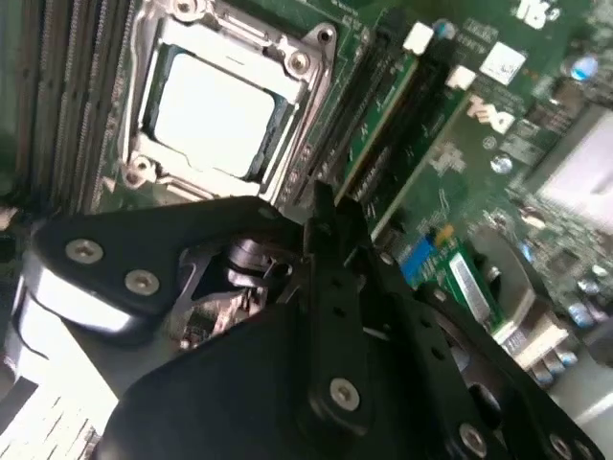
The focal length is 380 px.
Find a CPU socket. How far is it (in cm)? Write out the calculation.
Position in the image: (231, 96)
Edge pixels: (130, 88), (315, 118)
Span in the image = sqrt((315 - 130)^2 + (118 - 88)^2) = 187 px
True span ≈ 7.8 cm
Depth = focal length * true span / span in the image = 380 * 7.8 / 187 = 15.9 cm
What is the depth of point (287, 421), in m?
0.064
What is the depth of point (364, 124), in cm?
15.9
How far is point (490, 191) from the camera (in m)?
0.173
